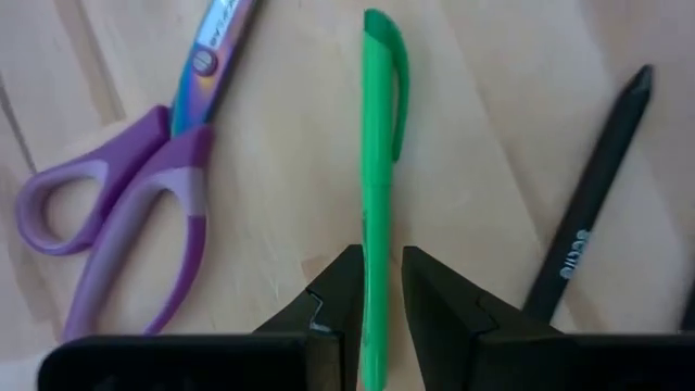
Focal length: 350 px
Viewed through the wrist-mounted camera, the pen near (x=380, y=130) is displaced vertically from the gripper's boresight by 3cm up.
To bring the fingertips to the barrel near (x=377, y=232), the gripper must move 0cm to the left, 0cm up and 2cm forward.
For the fingertips to be even with the pen near (x=380, y=130), the arm must advance 3cm.
